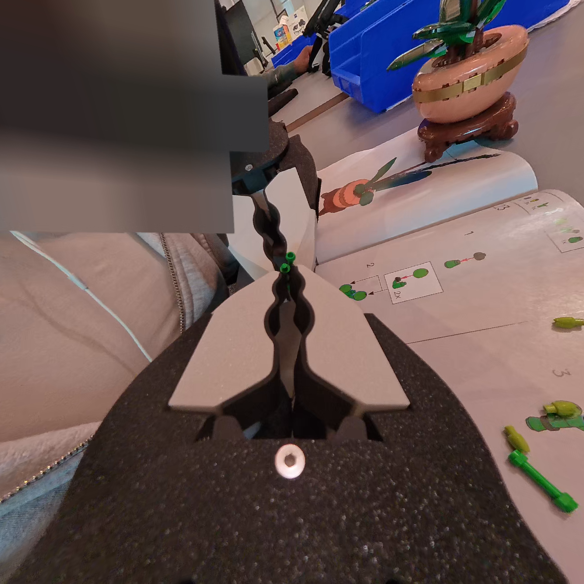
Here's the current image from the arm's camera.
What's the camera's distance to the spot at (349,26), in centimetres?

45.5 centimetres

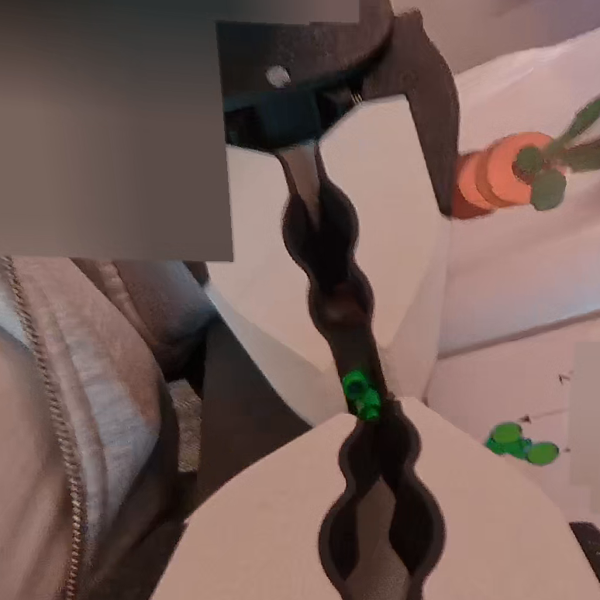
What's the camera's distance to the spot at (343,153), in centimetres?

18.0 centimetres

